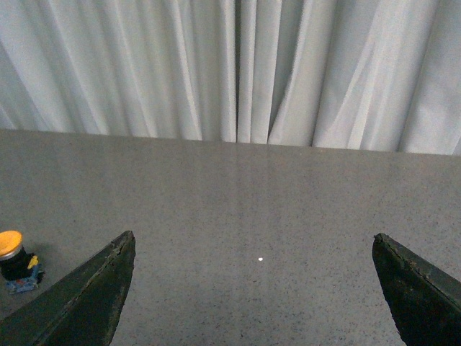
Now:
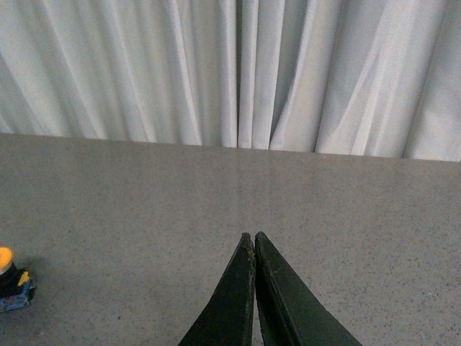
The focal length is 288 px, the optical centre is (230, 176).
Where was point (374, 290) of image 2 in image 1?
[366, 274]
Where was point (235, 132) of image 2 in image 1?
[235, 128]
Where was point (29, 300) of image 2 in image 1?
[38, 283]
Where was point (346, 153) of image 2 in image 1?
[342, 147]
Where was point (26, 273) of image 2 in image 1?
[35, 257]
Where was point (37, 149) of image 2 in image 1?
[40, 144]
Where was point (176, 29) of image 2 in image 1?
[177, 27]
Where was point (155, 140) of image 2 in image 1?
[156, 135]
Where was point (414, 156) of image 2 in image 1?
[408, 150]
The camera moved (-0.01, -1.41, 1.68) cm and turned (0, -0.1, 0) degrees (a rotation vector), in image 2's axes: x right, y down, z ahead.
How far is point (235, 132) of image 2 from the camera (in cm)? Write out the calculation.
Match in image 1: (235, 128)
Lens distortion: small
With the camera's turn undone = (235, 128) rotated by (0, 0.1, 0) degrees = (236, 128)
Disparity in y = 128 - 132 = -4 px, too small to triangulate
Estimated depth: about 65.2 cm
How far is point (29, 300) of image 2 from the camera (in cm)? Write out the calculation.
Match in image 1: (38, 283)
Lens distortion: small
With the camera's turn undone = (38, 283) rotated by (0, 0.1, 0) degrees = (39, 283)
Disparity in y = 283 - 300 = -17 px
Pixels from centre = 283 - 176 = 107 px
Depth = (focal length * move down - pixels from centre * move ahead) / disparity = (288 * (-1.41) - 107 * 1.68) / (-17) = (-406.08 - 179.76) / (-17) = -585.84 / (-17) = 34.5 cm
